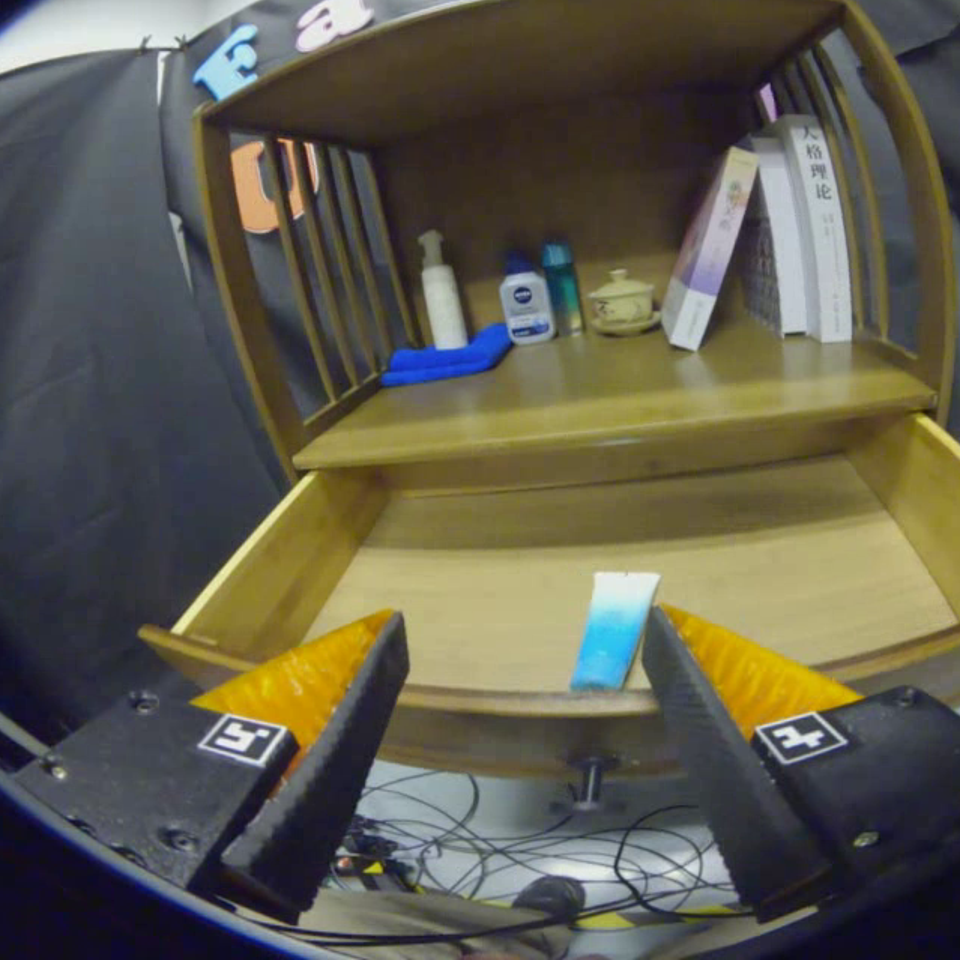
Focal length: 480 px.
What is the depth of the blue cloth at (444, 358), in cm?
58.3
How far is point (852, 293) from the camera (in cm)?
38.0
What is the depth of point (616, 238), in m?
0.585
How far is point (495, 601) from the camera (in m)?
0.342
